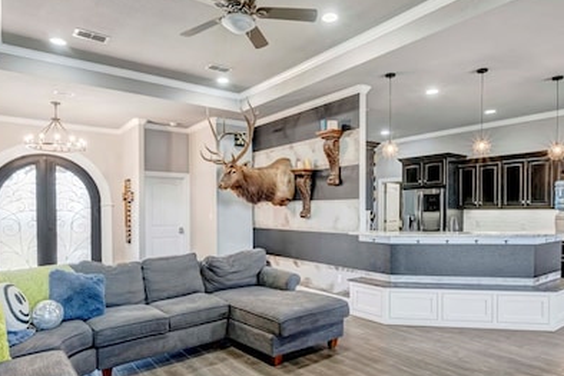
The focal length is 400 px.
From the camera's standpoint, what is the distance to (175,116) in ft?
22.1

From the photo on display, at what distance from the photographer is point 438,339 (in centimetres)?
417

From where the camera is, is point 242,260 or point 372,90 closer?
point 242,260

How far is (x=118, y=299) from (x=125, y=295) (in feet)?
0.24

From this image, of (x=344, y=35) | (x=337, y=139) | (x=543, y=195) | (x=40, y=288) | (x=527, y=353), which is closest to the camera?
(x=40, y=288)

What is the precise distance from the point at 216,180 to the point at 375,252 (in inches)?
120

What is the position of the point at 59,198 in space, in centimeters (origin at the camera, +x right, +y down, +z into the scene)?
(-398, 20, 718)

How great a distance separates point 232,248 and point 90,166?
9.92 feet

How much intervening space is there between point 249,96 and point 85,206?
3.77 meters

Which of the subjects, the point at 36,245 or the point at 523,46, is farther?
the point at 36,245

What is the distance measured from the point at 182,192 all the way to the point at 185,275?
12.5 feet

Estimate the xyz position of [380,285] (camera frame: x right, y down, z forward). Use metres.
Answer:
(1.21, 1.22, 4.93)

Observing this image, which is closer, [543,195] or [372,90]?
[372,90]

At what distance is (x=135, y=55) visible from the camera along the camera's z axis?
4.97 metres

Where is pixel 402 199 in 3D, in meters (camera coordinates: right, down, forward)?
(2.58, 0.27, 8.66)

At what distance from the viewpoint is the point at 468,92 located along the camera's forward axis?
587cm

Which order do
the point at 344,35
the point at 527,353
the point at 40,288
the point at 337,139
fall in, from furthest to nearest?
the point at 337,139 → the point at 344,35 → the point at 527,353 → the point at 40,288

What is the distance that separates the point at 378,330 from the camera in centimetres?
446

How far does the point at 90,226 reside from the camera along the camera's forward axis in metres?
7.43

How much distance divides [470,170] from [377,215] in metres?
2.85

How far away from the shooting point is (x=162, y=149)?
7424 millimetres

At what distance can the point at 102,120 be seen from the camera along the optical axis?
7.07m

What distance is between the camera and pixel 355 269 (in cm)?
544
